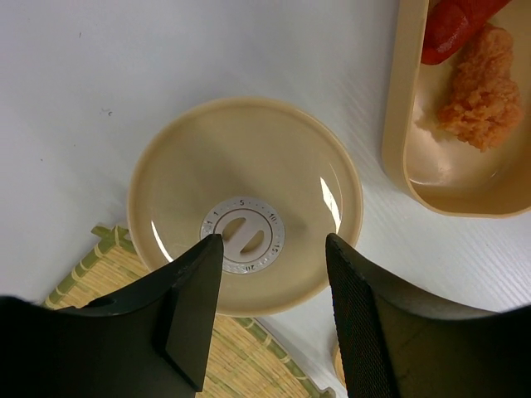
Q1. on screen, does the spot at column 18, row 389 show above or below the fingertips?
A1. below

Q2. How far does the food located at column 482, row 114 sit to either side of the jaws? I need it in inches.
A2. 4.8 inches right

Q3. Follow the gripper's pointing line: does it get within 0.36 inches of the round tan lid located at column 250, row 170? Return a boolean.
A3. false

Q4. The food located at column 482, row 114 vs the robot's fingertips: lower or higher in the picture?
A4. higher

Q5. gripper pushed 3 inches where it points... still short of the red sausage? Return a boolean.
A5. true

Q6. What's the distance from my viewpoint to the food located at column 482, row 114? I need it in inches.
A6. ~7.3 inches

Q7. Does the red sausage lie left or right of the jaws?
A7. right

